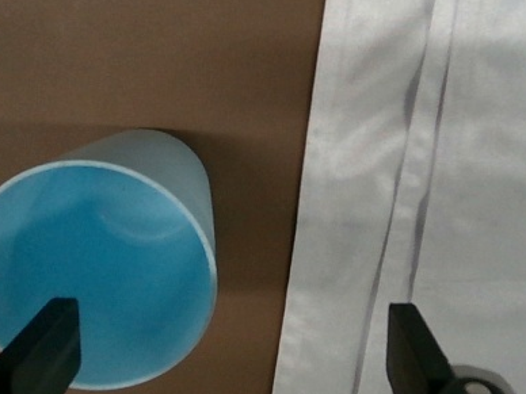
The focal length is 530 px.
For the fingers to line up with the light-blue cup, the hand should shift 0.06m to the left.
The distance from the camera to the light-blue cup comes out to 0.24m.
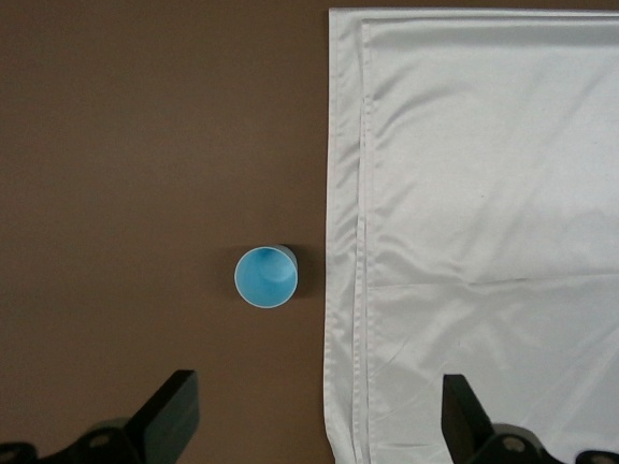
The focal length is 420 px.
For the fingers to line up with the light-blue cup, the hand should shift 0.11m to the left.
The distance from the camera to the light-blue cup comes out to 0.59m.
